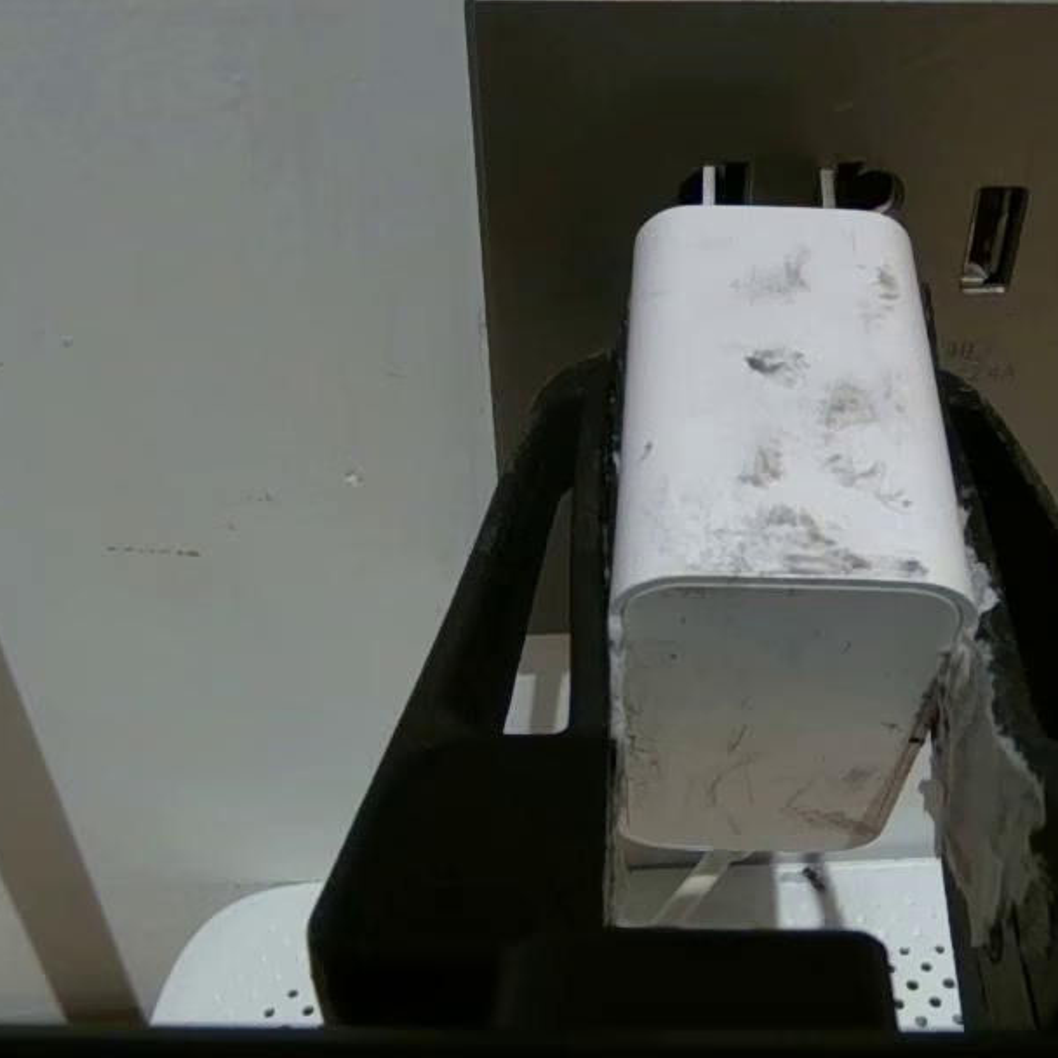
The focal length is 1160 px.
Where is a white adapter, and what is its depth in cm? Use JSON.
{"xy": [792, 594], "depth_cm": 9.2}
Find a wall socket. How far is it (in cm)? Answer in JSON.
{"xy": [1017, 103], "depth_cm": 12.6}
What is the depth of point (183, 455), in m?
0.155
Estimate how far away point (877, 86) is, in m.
0.125
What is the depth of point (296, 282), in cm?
14.3
